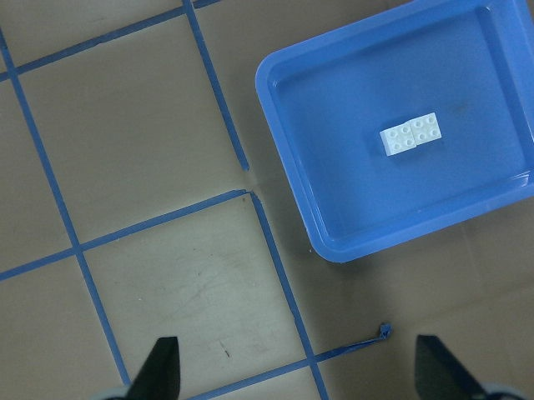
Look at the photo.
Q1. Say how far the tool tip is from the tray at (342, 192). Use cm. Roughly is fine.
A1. About 35 centimetres straight-line.

